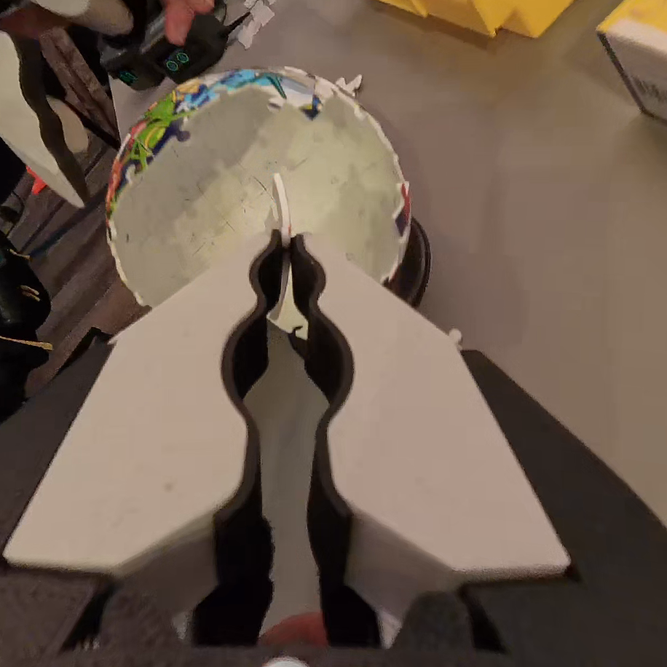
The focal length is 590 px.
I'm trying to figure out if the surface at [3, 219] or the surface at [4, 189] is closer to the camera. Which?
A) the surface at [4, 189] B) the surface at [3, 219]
A) the surface at [4, 189]
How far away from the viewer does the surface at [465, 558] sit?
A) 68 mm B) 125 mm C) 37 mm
A) 68 mm
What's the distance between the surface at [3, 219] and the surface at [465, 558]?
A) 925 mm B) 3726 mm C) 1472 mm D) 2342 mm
B) 3726 mm
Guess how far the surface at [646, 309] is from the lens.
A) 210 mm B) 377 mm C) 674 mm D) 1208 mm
A) 210 mm
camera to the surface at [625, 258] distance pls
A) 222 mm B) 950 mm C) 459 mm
A) 222 mm
